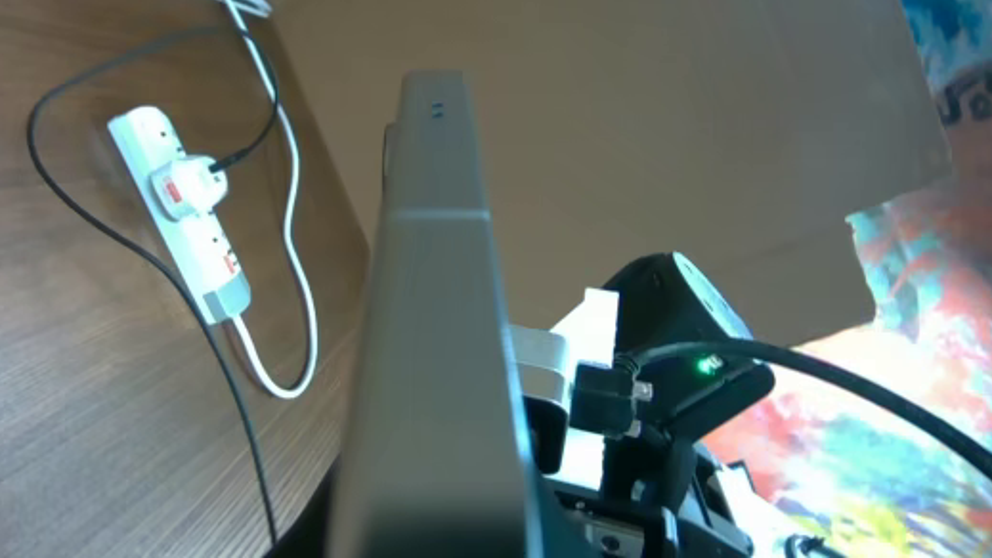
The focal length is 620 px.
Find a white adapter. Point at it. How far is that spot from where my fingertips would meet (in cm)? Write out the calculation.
Where the fingertips would meet: at (427, 434), depth ~ 9.5 cm
White adapter: at (178, 186), depth ~ 51.3 cm
Forward = object depth - fingertip depth = 51.3 - 9.5 = 41.8 cm
Right of the fingertips ~ -21.0 cm
Down from the fingertips ~ -5.8 cm
Straight-line distance = sqrt(forward**2 + right**2 + down**2) = sqrt(41.8**2 + (-21.0)**2 + (-5.8)**2) = 47.1 cm
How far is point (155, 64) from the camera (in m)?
0.622
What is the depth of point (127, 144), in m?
0.528
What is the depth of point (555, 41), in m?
0.831
